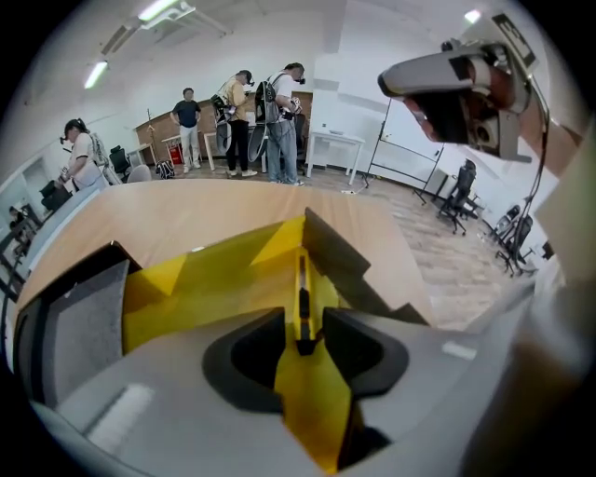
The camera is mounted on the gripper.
1. How far does the camera sit from the spot at pixel column 403, row 228? (in centimeters) Round it.
As far as I can tell, the spot at pixel column 403, row 228 is 162 centimetres from the camera.
2. please estimate depth for the spot at pixel column 420, row 223
(in centimeters) Round it.
In this image, the depth of the spot at pixel column 420, row 223 is roughly 180 centimetres.
3. How far away does the spot at pixel column 223, row 226 sit from the point where this was shot? (in centimeters) Round it.
In this image, the depth of the spot at pixel column 223, row 226 is roughly 19 centimetres.
4. What distance separates the spot at pixel column 425, row 188 from the camera? (in centimeters) Round it.
From the lens, the spot at pixel column 425, row 188 is about 276 centimetres away.
5. How far is the spot at pixel column 403, row 228 to the spot at pixel column 223, row 226? (in centimeters) Round it.
A straight line from the spot at pixel column 403, row 228 to the spot at pixel column 223, row 226 would be 204 centimetres long.
6. Where along the depth axis is the spot at pixel column 413, row 202, counting from the camera? (in centimeters) Round it.
The spot at pixel column 413, row 202 lies at roughly 229 centimetres from the camera.
7. Distance to the spot at pixel column 331, row 145 exceeds distance to the spot at pixel column 231, row 143 by how much? (in centimeters) Round it.
The depth of the spot at pixel column 331, row 145 minus the depth of the spot at pixel column 231, row 143 comes out to 77 centimetres.
8. Give me the direct distance from the spot at pixel column 231, row 143 to the spot at pixel column 420, row 223. (in centimeters) Round it.
The segment joining the spot at pixel column 231, row 143 and the spot at pixel column 420, row 223 has a length of 315 centimetres.
